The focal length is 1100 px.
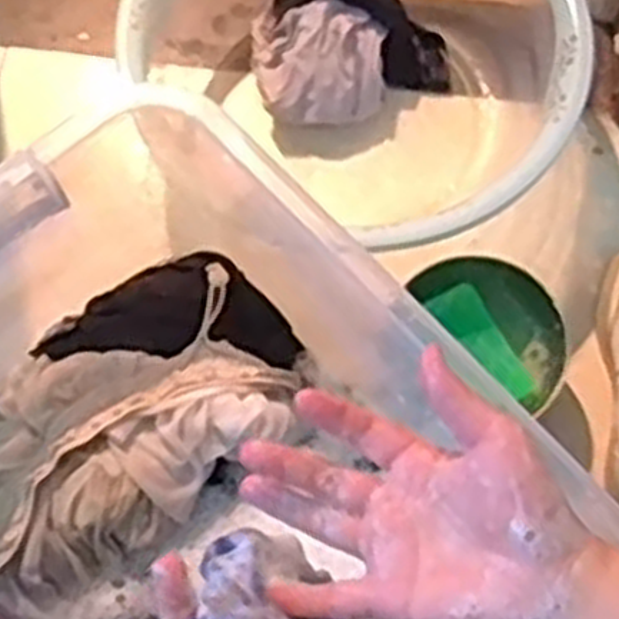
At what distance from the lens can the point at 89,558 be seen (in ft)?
2.46

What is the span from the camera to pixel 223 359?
769mm

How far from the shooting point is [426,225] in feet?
2.72

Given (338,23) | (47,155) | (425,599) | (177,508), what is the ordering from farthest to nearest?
(338,23) > (177,508) > (47,155) > (425,599)

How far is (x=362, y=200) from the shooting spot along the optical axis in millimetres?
1001

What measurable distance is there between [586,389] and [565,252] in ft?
0.41

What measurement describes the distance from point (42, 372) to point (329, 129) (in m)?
0.37

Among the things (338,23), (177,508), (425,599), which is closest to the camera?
(425,599)

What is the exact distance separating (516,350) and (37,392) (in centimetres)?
38.7

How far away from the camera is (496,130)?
993 millimetres

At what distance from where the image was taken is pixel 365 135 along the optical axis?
1.01 meters

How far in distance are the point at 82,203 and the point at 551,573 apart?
1.965 ft

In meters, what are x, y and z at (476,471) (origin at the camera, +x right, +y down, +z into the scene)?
(0.072, 0.069, 0.472)

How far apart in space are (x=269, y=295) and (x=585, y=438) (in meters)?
0.30

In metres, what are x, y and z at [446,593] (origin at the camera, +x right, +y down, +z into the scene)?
(0.059, 0.122, 0.472)

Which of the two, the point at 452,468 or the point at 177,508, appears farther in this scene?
the point at 177,508

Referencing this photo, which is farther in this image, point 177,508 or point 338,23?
point 338,23

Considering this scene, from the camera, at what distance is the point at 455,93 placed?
1.03 m

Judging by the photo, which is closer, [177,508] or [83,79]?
[177,508]

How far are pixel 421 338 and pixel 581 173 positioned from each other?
0.43 meters

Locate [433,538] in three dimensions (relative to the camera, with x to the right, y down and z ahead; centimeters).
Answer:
(5.5, 10.1, 48.4)

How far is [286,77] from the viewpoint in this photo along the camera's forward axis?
38.31 inches

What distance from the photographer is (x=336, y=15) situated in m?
0.96
